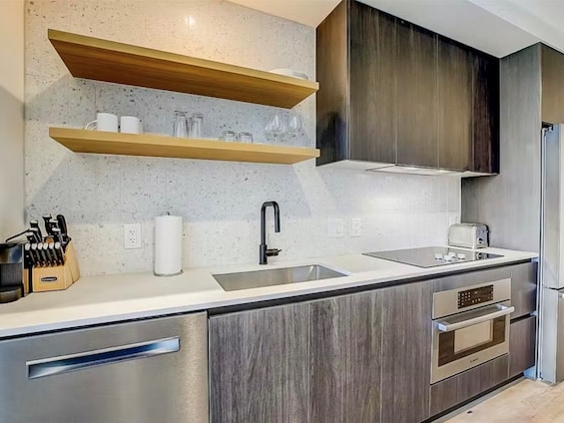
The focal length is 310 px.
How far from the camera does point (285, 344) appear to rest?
4.13 ft

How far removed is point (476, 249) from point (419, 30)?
161cm

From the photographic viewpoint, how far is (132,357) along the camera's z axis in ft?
3.41

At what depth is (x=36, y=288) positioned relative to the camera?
1.24 m

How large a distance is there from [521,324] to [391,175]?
133cm

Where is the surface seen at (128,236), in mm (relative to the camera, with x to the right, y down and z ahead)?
(-755, 125, 1574)

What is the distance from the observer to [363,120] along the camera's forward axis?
177 centimetres

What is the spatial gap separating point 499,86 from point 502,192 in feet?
2.72

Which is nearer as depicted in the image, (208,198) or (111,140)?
(111,140)

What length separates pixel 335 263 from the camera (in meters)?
1.80

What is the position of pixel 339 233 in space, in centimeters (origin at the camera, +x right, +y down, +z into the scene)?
(39, 15, 209)

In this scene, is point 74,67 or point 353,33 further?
point 353,33

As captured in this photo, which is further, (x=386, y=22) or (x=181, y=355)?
(x=386, y=22)

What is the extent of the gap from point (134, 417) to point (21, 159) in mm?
1146

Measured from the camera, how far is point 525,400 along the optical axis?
6.23 feet

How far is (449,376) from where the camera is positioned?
5.54ft

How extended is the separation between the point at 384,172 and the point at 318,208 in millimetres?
607

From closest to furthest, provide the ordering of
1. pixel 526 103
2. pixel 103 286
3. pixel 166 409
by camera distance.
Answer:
pixel 166 409 < pixel 103 286 < pixel 526 103

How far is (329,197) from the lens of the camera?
6.76ft

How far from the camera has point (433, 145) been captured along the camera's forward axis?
202 cm

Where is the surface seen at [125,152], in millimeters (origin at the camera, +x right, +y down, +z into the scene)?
(-737, -281, 1509)

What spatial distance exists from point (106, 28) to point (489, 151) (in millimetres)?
2583

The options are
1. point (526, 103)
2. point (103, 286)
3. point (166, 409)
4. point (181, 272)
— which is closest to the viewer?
point (166, 409)
